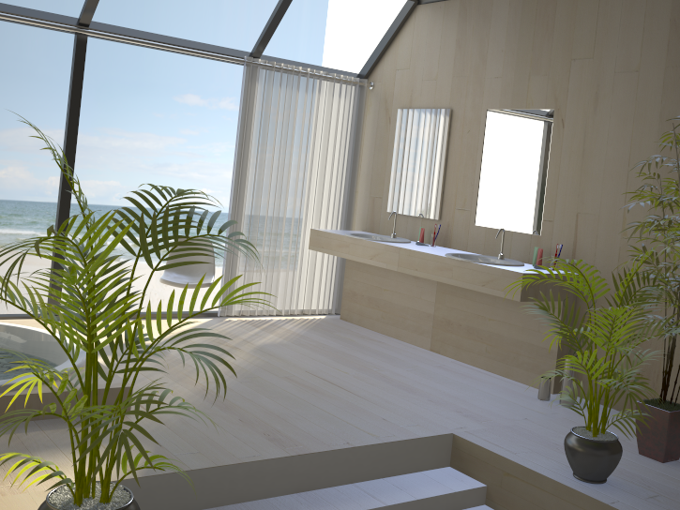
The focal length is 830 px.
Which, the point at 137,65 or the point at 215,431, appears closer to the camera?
the point at 215,431

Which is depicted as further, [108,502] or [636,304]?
[636,304]

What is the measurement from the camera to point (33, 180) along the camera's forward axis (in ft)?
51.5

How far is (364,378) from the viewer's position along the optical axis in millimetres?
5278

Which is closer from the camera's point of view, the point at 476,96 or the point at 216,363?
the point at 216,363

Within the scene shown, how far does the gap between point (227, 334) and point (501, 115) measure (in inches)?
101

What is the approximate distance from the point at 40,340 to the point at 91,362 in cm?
269

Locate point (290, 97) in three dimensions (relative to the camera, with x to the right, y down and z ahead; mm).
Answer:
(-408, -1296, 6763)

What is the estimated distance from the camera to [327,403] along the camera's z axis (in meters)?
4.63

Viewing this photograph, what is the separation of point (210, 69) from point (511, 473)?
13915 millimetres

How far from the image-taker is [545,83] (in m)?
5.58

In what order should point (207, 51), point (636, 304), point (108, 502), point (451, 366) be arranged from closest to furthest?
point (108, 502)
point (636, 304)
point (451, 366)
point (207, 51)

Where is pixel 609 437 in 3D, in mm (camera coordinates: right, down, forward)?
(1212, 819, 3756)

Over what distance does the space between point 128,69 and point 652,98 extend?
13.0 metres

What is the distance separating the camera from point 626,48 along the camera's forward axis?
504 centimetres

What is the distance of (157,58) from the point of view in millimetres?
16230

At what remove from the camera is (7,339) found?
5.08 metres

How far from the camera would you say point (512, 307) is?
562cm

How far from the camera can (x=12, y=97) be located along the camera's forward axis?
1531cm

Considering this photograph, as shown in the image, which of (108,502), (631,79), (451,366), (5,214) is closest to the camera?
(108,502)

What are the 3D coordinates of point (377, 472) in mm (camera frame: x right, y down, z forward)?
(182, 1033, 4046)

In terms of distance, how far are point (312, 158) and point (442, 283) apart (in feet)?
5.30

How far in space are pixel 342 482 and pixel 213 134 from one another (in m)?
13.5
